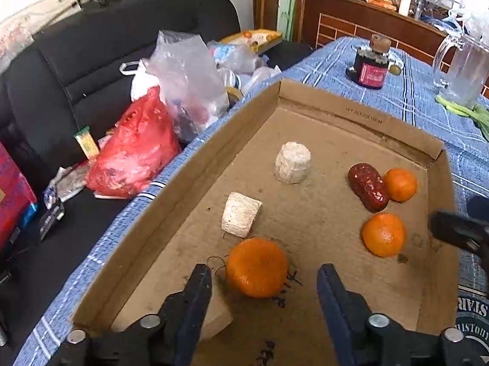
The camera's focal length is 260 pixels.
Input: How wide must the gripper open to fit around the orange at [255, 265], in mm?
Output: 35 millimetres wide.
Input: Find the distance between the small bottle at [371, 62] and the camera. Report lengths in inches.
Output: The depth is 13.6 inches.
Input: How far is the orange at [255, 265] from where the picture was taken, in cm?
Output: Maybe 14.2 centimetres.
